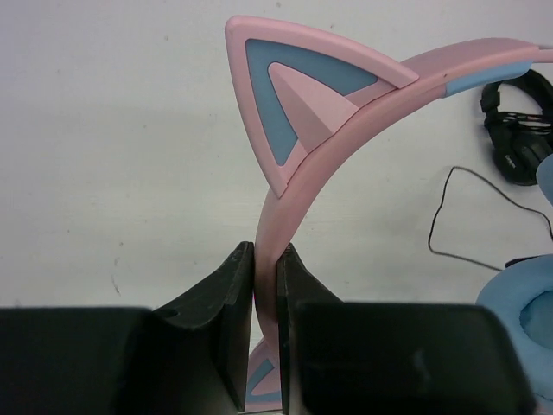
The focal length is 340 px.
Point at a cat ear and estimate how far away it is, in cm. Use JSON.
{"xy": [302, 78], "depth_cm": 9.9}
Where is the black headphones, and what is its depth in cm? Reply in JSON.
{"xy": [521, 136], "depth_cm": 51.2}
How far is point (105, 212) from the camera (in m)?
0.41
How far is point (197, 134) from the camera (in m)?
0.45
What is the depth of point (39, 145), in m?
0.40
